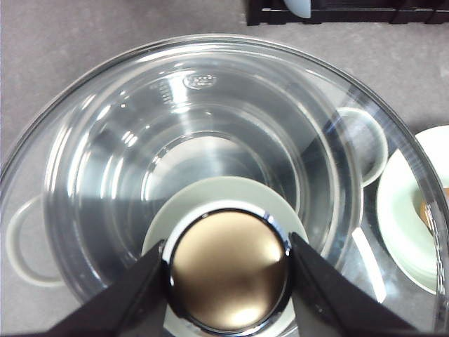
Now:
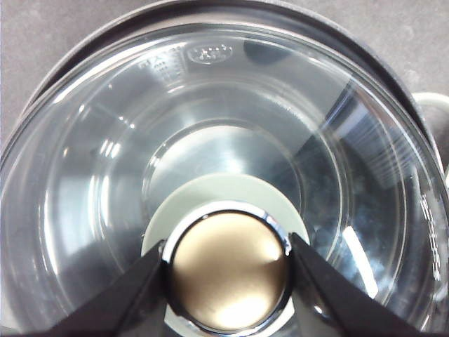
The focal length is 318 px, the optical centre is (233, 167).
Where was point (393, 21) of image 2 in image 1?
[335, 63]
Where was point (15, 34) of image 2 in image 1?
[45, 67]
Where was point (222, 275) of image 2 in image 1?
moved
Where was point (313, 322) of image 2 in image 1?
on the gripper
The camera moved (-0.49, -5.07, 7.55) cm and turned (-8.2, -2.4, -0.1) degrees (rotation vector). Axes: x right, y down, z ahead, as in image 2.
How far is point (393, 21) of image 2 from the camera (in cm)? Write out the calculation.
Same point in image 1: (335, 63)
Lens distortion: small
With the camera's turn undone = (335, 63) rotated by (8.2, 2.4, 0.1) degrees = (357, 8)
Parallax in x = 357 - 393 = -36 px
Pixels from centre = 357 - 233 = 124 px
Depth = (focal length · move right - pixels from centre · move ahead) / parallax = (318 · (-0.49) - 124 · 7.55) / (-36) = (-155.82 - 936.2) / (-36) = -1092.02 / (-36) = 30.3 cm
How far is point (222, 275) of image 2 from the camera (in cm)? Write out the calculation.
Same point in image 1: it moved, so can't triangulate
Depth ≈ 9.6 cm
